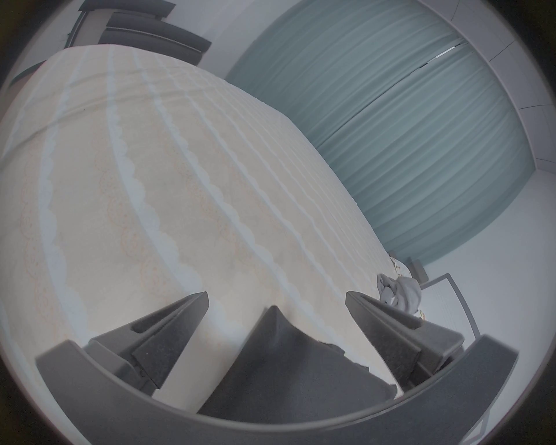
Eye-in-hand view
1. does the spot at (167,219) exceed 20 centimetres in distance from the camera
No.
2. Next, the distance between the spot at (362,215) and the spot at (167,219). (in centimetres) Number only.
105.0
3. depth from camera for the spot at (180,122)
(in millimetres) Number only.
168
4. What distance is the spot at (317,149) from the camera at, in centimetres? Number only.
134.0
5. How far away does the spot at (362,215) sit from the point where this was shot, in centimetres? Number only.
92.5
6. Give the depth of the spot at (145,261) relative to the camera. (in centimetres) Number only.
8.0
